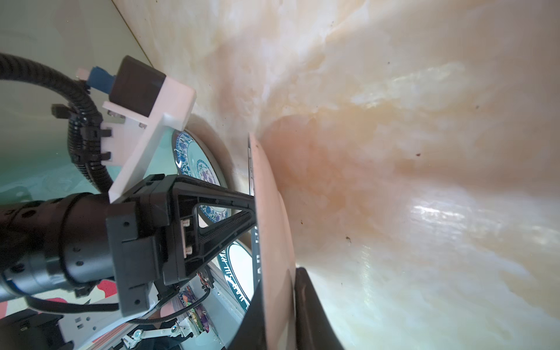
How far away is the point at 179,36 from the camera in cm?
21.3

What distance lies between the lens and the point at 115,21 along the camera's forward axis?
11.73 inches

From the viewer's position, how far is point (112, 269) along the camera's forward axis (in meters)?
0.128

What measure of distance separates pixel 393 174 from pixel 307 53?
0.083 m

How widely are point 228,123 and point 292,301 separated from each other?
0.564 feet

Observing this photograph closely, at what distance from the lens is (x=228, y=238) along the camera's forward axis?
16.8cm

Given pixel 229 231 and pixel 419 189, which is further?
pixel 229 231

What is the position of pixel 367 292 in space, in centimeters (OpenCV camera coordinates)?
(6.6, 9.1, 15.2)

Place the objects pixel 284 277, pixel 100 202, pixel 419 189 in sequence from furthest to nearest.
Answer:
pixel 100 202 → pixel 419 189 → pixel 284 277

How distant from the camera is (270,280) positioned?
0.066 meters

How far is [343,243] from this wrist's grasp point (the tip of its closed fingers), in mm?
75

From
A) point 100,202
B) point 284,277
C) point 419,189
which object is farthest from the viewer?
point 100,202

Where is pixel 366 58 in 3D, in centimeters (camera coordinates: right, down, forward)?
(4.2, -5.1, 9.8)

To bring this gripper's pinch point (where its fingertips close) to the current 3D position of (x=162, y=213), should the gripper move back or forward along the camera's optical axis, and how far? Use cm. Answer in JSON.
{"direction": "forward", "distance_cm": 2.7}

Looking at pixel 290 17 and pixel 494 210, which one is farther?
pixel 290 17

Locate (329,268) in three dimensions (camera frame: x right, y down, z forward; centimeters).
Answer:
(4.2, 8.4, 17.4)

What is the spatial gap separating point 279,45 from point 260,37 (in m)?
0.019

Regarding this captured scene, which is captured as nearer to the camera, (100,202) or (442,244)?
(442,244)

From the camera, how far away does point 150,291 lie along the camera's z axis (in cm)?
12.4

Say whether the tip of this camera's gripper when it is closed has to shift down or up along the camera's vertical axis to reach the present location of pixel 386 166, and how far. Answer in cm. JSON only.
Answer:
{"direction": "up", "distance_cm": 5.1}

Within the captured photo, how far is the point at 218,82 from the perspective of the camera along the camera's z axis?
0.632ft

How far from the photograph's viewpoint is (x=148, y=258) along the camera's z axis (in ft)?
0.380

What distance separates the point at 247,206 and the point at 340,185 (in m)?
0.082

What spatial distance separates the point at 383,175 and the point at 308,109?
60 millimetres

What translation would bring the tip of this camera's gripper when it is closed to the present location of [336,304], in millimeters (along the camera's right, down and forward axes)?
(52, 71, 91)

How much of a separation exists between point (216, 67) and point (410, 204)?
0.189 metres

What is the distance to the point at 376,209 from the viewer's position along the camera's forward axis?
123mm
